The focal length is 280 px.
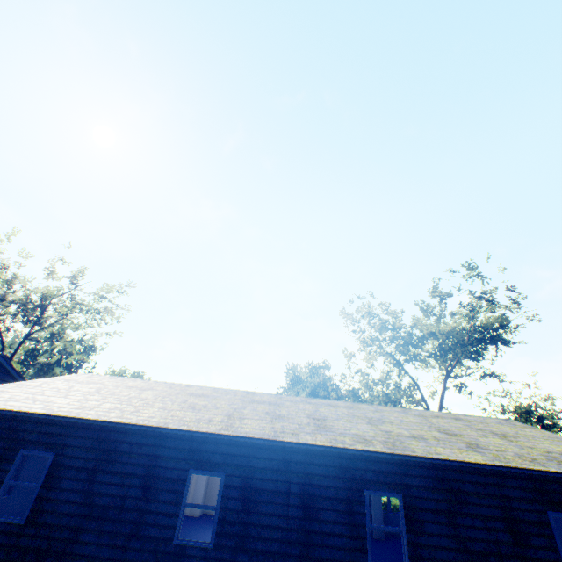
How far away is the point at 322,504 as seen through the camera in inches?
304

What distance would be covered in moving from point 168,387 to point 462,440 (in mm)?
11599

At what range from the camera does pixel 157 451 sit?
8273 millimetres

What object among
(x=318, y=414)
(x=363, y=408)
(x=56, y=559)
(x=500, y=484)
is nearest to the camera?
(x=56, y=559)

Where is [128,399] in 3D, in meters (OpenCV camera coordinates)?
(-5.40, 4.19, 9.96)

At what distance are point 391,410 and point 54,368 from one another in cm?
9427

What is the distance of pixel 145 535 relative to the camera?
730cm

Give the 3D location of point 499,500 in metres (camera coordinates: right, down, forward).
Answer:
(6.11, 6.16, 7.86)

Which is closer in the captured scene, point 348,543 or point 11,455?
point 348,543

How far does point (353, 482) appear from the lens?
315 inches

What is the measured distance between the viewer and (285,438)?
7484 millimetres

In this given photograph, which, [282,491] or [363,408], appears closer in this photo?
[282,491]

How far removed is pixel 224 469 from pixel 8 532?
220 inches

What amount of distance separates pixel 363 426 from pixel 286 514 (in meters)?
3.58

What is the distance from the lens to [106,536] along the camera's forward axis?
7270 mm

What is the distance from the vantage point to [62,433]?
27.8 feet

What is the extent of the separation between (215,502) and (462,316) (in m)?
27.8

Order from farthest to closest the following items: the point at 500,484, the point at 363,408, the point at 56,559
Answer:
the point at 363,408
the point at 500,484
the point at 56,559

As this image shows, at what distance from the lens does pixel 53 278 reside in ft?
100

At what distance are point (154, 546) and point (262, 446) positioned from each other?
3.45m

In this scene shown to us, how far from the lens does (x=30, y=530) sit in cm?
729

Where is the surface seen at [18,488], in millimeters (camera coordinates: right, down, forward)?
(-9700, 7685, 10398)

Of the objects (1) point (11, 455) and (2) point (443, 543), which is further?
(1) point (11, 455)
